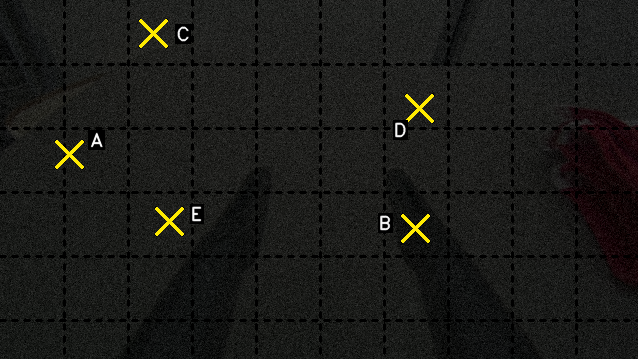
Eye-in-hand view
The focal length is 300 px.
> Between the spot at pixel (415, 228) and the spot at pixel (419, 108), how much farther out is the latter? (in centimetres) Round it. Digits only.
22
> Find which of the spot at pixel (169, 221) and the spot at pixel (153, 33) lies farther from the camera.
spot at pixel (153, 33)
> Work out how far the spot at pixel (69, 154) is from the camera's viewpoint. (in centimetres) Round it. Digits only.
25
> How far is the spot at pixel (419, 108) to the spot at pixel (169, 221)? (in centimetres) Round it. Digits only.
24
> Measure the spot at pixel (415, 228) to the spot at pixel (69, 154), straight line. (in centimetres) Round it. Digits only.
28
